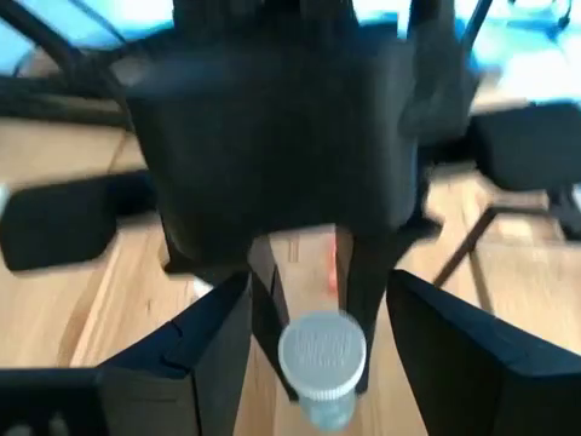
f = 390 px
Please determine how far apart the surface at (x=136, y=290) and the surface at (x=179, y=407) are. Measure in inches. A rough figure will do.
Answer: 14 inches.
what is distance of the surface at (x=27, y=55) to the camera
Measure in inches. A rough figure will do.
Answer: 23 inches.
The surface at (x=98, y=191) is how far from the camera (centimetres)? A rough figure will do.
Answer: 12 centimetres.
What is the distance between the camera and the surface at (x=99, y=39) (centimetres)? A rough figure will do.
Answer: 57 centimetres.
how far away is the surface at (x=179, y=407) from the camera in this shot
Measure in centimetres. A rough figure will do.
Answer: 5 centimetres.
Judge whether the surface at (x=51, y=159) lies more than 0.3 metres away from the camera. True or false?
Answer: True.
